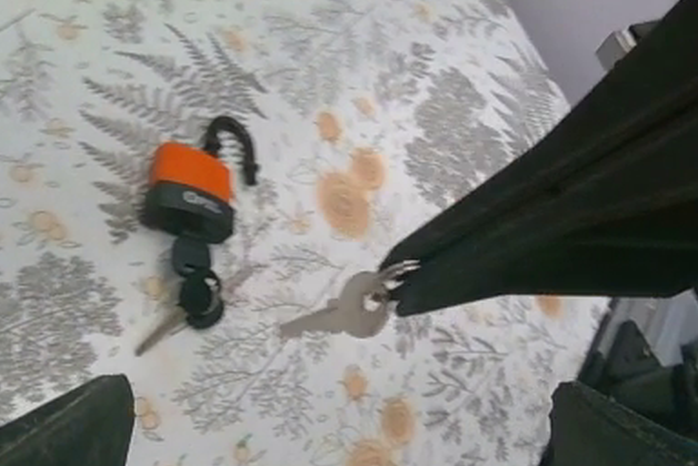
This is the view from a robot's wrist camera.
Question: Is the pointing axis of your fingers within 50 millimeters of the orange padlock at (188,190)?
Answer: no

Question: What's the forward offset of the orange padlock at (188,190) from the fingertips along the tool axis? Tell me briefly.
Answer: 189 millimeters ahead.

